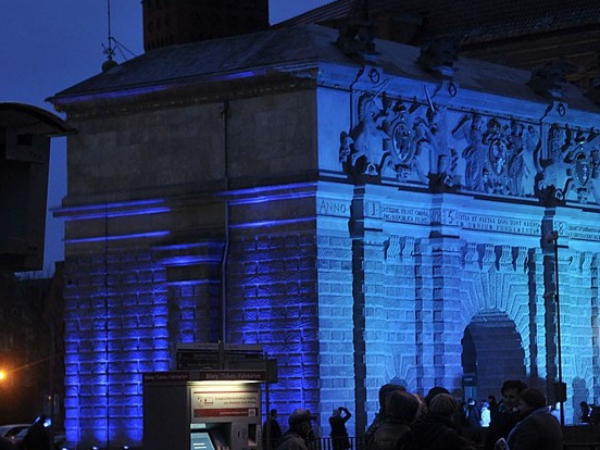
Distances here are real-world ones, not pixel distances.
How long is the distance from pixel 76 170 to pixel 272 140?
7545 mm

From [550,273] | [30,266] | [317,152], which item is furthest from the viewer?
[550,273]

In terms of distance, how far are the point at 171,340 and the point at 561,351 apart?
13.9m

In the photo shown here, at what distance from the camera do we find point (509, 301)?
63128 millimetres

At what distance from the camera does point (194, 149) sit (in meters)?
57.9

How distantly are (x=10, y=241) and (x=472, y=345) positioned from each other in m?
54.9

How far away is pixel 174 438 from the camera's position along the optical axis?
23.1m

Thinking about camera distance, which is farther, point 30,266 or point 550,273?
point 550,273

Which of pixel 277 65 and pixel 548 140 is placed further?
pixel 548 140

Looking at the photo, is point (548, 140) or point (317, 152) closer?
point (317, 152)

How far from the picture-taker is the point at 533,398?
19.8 m

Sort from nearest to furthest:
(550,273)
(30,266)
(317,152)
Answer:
(30,266) < (317,152) < (550,273)

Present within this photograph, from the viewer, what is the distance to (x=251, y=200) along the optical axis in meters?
56.1

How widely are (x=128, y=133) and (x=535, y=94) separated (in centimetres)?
1445

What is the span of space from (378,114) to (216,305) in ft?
24.1

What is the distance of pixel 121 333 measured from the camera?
192ft

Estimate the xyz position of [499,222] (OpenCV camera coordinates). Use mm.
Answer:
(6287, -87, 62636)

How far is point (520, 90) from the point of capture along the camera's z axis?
65.3 m

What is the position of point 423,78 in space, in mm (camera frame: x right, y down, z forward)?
(3669, -4349, 59195)

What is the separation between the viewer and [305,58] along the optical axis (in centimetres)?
5526

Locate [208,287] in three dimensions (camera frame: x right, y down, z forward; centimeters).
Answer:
(-259, 177, 5633)

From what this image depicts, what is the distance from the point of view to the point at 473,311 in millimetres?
60942

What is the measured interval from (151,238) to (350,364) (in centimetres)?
737
